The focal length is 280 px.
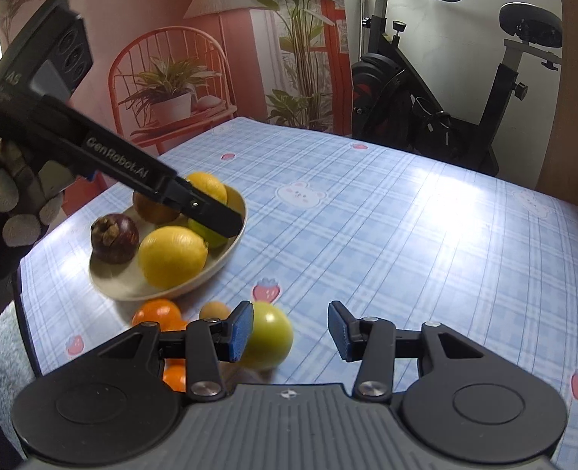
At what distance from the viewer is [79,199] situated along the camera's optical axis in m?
0.801

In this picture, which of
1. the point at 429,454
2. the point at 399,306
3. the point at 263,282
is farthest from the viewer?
the point at 263,282

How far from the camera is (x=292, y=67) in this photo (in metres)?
0.923

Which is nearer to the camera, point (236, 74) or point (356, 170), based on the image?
point (356, 170)

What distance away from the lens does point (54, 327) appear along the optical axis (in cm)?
22.6

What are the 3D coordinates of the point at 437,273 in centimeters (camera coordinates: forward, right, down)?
(23.6, 13.6, 3.5)

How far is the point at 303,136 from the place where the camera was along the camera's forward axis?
502 millimetres

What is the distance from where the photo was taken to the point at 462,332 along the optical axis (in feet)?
0.618

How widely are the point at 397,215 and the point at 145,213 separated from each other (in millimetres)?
290

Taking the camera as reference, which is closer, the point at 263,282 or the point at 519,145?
the point at 263,282

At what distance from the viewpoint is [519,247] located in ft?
0.790

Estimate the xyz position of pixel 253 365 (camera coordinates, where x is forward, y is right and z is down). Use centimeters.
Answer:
(16.8, -2.2, 8.3)

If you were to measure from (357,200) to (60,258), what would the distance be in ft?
1.402

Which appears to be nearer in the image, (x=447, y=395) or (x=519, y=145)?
(x=447, y=395)

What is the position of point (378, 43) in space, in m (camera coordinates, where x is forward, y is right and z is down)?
(0.935, 0.366, -0.777)

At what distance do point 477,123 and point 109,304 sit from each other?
1.047m

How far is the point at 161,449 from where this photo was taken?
3.6cm

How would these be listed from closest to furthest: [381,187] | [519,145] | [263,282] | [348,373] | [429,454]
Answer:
[429,454]
[348,373]
[263,282]
[381,187]
[519,145]

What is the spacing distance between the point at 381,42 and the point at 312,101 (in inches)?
15.57

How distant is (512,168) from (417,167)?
0.880 metres

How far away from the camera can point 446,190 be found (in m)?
0.331

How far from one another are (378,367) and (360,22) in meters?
1.419

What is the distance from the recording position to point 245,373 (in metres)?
0.186
